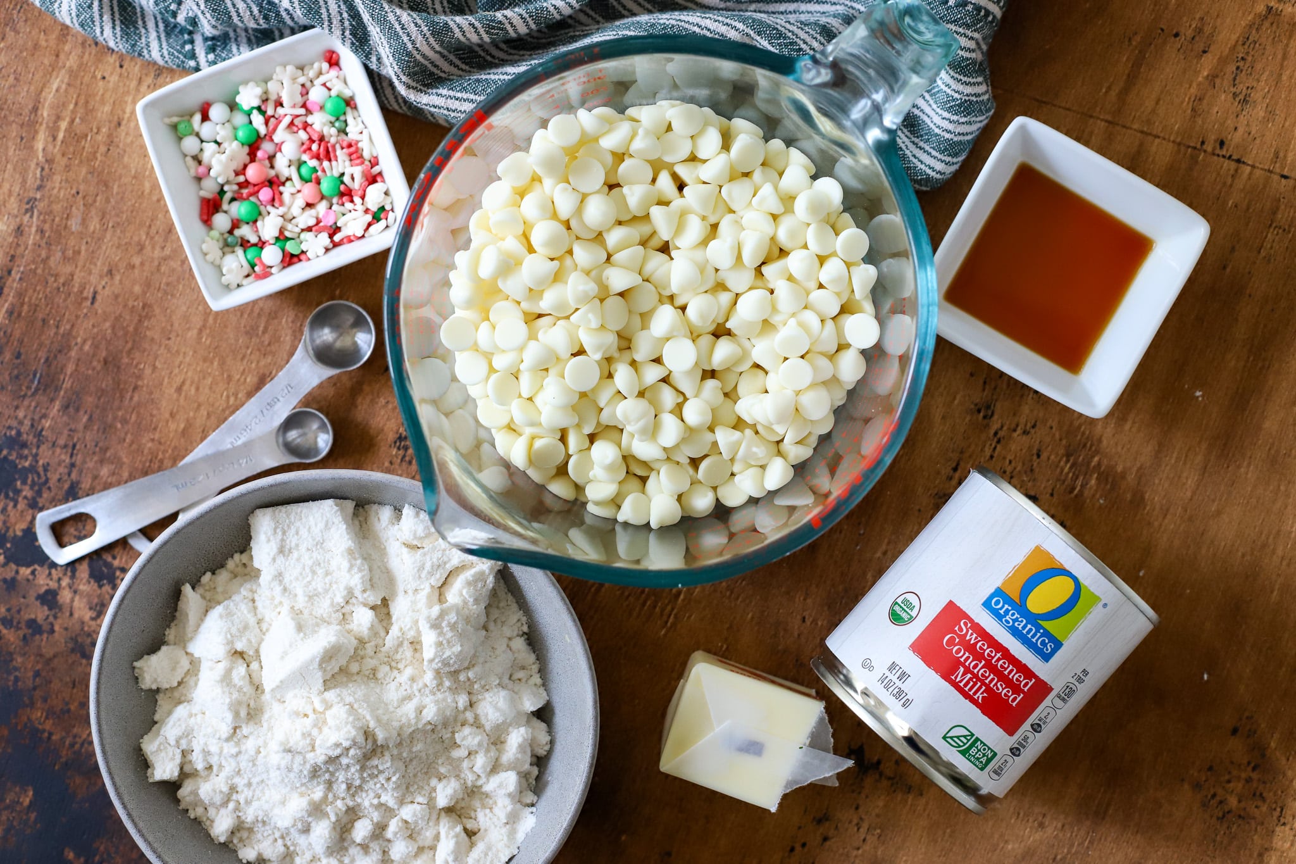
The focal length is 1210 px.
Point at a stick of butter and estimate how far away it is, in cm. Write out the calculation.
Pixel: (747, 733)
Opposite edges: (670, 706), (849, 764)
Apparent size = sqrt((849 - 670)^2 + (764 - 706)^2) = 188 px
Actual size: about 6.2 cm
Distance = focal length * actual size / apparent size = 1210 * 6.2 / 188 = 39.9 cm
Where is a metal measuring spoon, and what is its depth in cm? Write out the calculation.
Pixel: (184, 483)
Opposite edges: (42, 543), (330, 426)
Apparent size = sqrt((330 - 42)^2 + (543 - 426)^2) = 311 px
Actual size: about 10.6 cm
Distance = focal length * actual size / apparent size = 1210 * 10.6 / 311 = 41.2 cm
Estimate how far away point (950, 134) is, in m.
0.395
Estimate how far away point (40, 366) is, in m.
0.425
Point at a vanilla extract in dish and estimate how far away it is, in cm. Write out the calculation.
Pixel: (1048, 268)
Opposite edges: (1028, 164), (1067, 369)
Apparent size = sqrt((1067 - 1028)^2 + (369 - 164)^2) = 209 px
Actual size: about 6.9 cm
Distance = focal length * actual size / apparent size = 1210 * 6.9 / 209 = 39.9 cm
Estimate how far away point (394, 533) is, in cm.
39.6
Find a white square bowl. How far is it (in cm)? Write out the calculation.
Pixel: (1133, 306)
Opposite edges: (1060, 132), (1091, 414)
Apparent size = sqrt((1091 - 1060)^2 + (414 - 132)^2) = 284 px
Actual size: about 9.1 cm
Distance = focal length * actual size / apparent size = 1210 * 9.1 / 284 = 38.8 cm
